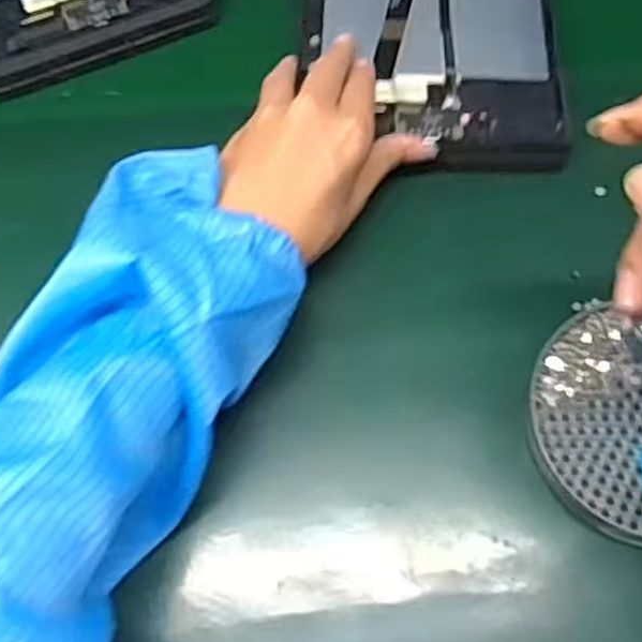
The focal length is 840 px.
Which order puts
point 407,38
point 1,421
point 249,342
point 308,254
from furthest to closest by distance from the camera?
point 407,38 > point 308,254 > point 249,342 > point 1,421

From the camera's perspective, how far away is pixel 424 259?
1.497ft

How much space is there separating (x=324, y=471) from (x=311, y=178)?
143mm

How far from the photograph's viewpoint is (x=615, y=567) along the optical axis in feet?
1.320

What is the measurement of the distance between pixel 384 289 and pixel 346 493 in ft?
0.352

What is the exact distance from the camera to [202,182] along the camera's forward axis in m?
0.394

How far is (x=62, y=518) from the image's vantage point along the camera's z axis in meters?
0.311

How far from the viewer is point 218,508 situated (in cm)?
41.5

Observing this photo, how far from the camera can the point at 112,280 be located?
338mm

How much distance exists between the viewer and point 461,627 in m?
0.396

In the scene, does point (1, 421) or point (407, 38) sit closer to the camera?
point (1, 421)

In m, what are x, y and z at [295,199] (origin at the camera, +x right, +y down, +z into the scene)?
(-0.012, -0.058, 0.396)

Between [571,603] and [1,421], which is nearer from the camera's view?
[1,421]

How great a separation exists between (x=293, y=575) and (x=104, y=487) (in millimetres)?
120

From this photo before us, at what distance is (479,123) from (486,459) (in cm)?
18.1

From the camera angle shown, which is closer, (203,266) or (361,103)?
(203,266)

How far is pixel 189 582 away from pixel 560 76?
1.102 ft

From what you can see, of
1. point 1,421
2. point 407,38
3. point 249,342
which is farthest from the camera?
point 407,38

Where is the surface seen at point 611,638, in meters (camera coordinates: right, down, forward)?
(0.131, 0.142, 0.395)

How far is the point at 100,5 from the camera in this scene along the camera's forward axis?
1.654ft

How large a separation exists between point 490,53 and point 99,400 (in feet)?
0.988

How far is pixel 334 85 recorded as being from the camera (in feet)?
1.421

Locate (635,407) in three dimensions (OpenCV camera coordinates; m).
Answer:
(0.154, 0.042, 0.418)
